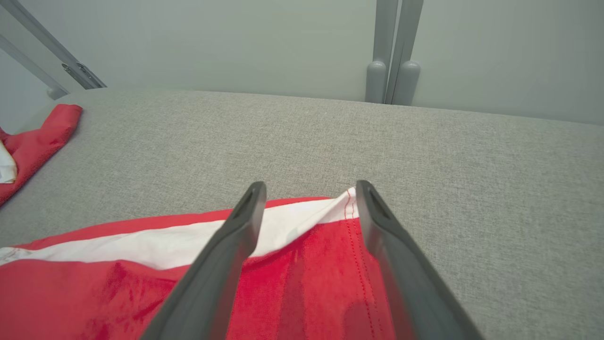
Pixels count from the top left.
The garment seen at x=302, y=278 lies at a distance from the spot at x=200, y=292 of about 11 centimeters.
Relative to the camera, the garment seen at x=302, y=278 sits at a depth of 15 centimeters.
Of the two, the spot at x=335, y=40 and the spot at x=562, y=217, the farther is the spot at x=335, y=40.
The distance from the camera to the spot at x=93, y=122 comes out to 32 centimeters.
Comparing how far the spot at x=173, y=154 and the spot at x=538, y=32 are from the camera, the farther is the spot at x=538, y=32.
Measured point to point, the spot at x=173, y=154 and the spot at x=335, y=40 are 39 centimeters apart.
